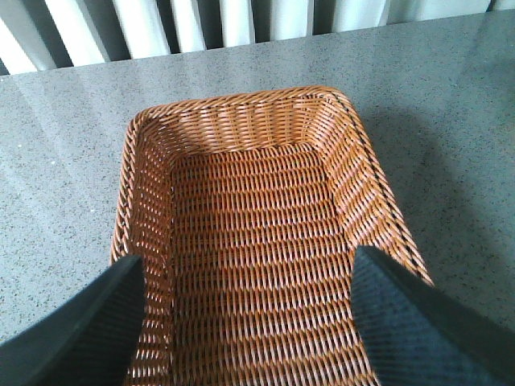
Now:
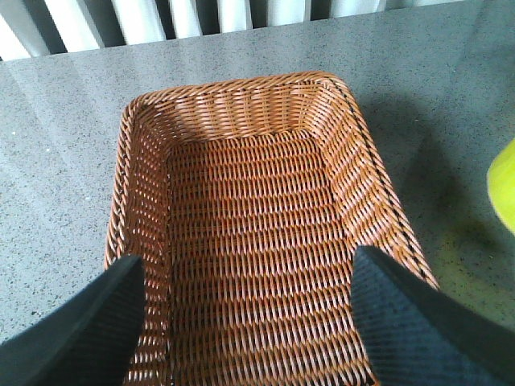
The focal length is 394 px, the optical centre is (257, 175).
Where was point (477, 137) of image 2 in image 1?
[479, 150]
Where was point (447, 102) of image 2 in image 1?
[449, 116]
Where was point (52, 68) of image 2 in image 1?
[58, 82]
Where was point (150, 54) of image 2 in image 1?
[155, 68]
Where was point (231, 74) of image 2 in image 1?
[234, 87]
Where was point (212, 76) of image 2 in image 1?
[215, 90]
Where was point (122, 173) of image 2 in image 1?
[127, 186]
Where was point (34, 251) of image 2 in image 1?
[38, 263]
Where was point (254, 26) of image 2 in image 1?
[257, 41]
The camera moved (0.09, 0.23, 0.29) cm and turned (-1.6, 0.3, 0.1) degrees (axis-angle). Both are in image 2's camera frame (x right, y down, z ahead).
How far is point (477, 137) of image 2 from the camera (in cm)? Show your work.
Match in image 1: (479, 150)
Lens distortion: small
Without the rotation = (479, 150) rotated by (1.6, -0.3, -0.1) degrees = (477, 139)
Parallax in y = 139 - 137 = 2 px, too small to triangulate
Depth by eye ≈ 46.6 cm
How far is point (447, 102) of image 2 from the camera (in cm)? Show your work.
Match in image 1: (449, 116)
Lens distortion: small
Without the rotation = (449, 116) rotated by (1.6, -0.3, -0.1) degrees = (447, 105)
Parallax in y = 105 - 102 = 3 px, too small to triangulate
Depth by eye ≈ 50.5 cm
